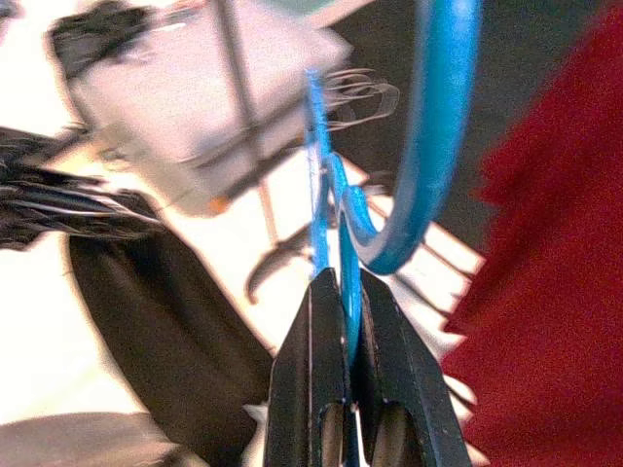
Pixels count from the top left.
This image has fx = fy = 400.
Prompt: What's the depth to point (391, 390)?
Response: Maybe 6.5 centimeters.

Prompt: What's the depth to point (144, 125)?
Response: Maybe 84.7 centimeters.

Prompt: What's the depth to point (213, 219)?
Response: Maybe 95.8 centimeters.

Prompt: What's the depth to point (335, 384)?
Response: Maybe 6.6 centimeters.

Prompt: What's the depth to point (416, 419)?
Response: Maybe 6.2 centimeters.

Prompt: What's the depth to point (360, 360)?
Response: Maybe 7.4 centimeters.

Prompt: From the camera, how far is point (291, 329)?
Response: About 7.9 centimeters.

